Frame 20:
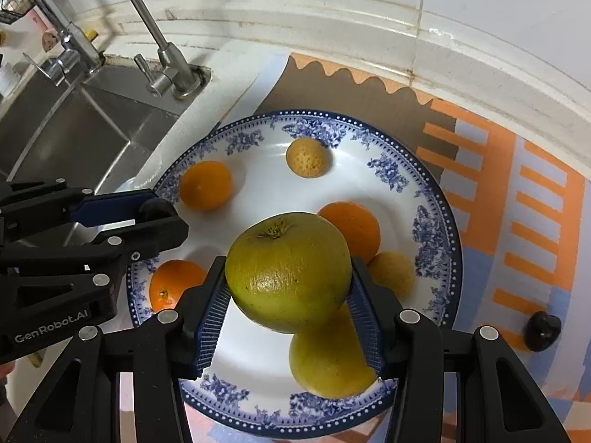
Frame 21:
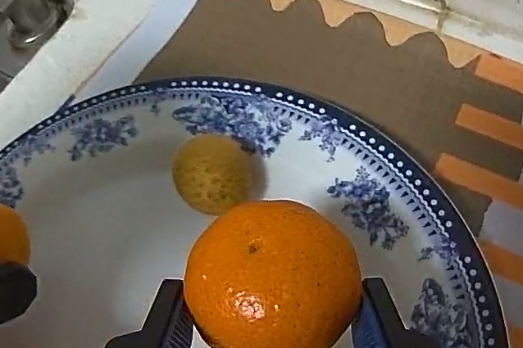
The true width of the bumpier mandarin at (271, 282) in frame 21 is 4 cm.
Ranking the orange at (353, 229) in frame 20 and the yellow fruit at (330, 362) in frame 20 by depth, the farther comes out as the orange.
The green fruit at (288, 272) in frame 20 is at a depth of 9 cm.
